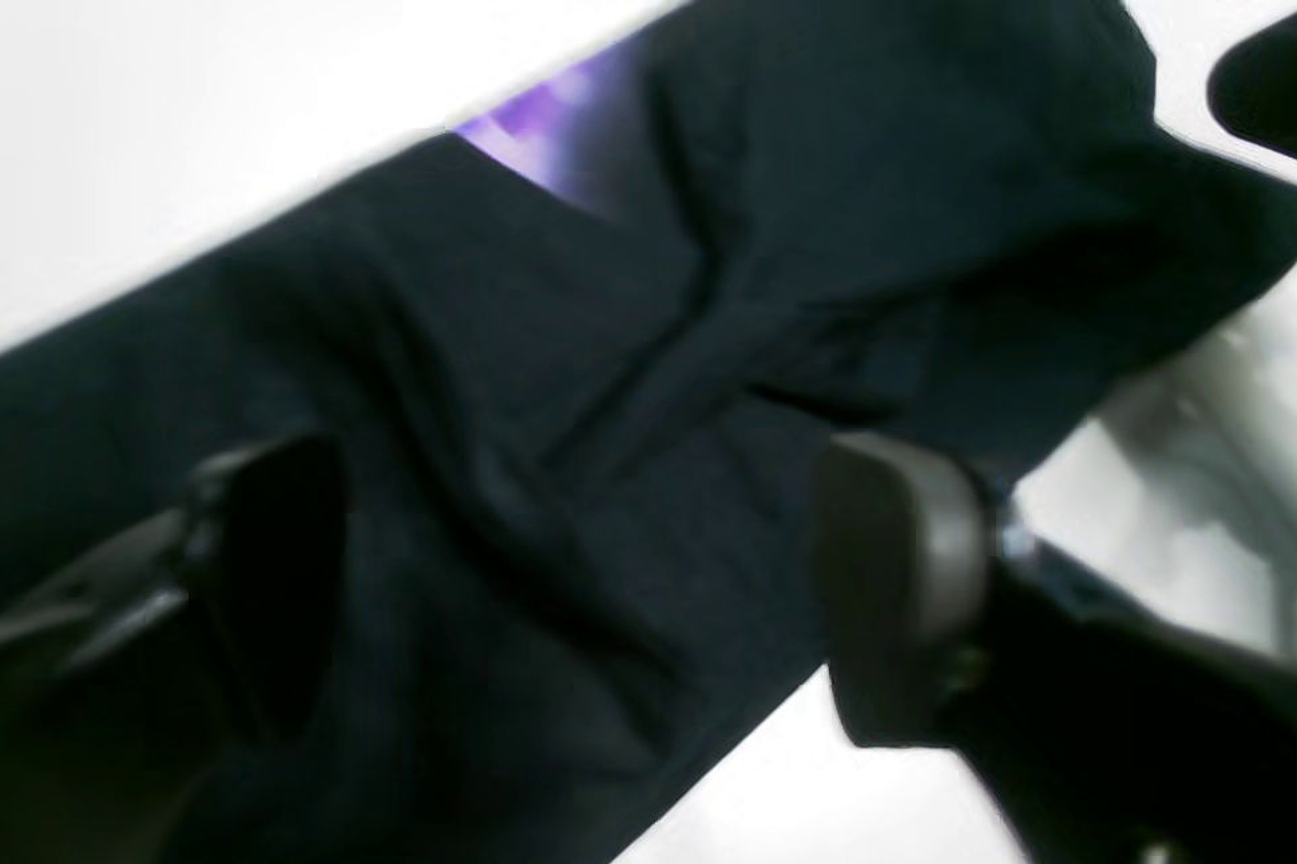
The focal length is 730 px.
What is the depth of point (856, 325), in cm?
20.3
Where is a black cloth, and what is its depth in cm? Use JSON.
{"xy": [915, 238], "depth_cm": 21.3}
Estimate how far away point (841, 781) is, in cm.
18.3
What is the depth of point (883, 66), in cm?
22.1
